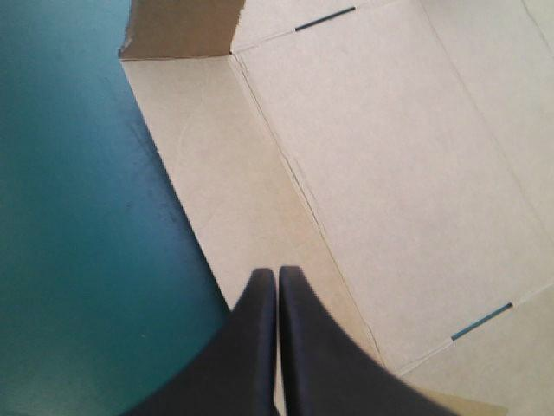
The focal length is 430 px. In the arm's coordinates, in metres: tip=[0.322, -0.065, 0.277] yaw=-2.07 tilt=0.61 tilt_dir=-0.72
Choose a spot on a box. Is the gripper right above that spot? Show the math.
Box: pixel (389, 173)
Spot straight below the gripper: (235, 293)
Offset right in the picture: about 0.127 m
Offset up in the picture: about 0.092 m
Picture right, in the arm's axes = (cos(yaw), sin(yaw)) = (cos(-2.07), sin(-2.07)) = (-0.479, -0.878)
Picture up, in the arm's axes = (-sin(yaw), cos(yaw)) = (0.878, -0.479)
Move = offset right * picture right + offset up * picture up = 0.127 * (-0.479, -0.878) + 0.092 * (0.878, -0.479) = (0.020, -0.156) m
New position = tip + move = (0.322, -0.065) + (0.020, -0.156) = (0.342, -0.221) m
Distance to move = sqrt(0.020^2 + (-0.156)^2) = 0.157 m
Lined up (within 0.02 m)? 0.157 >= 0.02, so no
